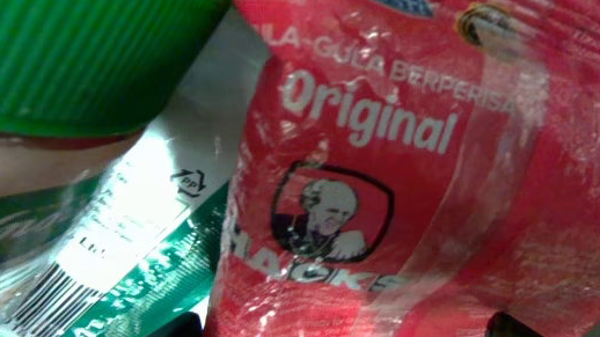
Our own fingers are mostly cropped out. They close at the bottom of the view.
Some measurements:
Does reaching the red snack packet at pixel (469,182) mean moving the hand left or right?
right

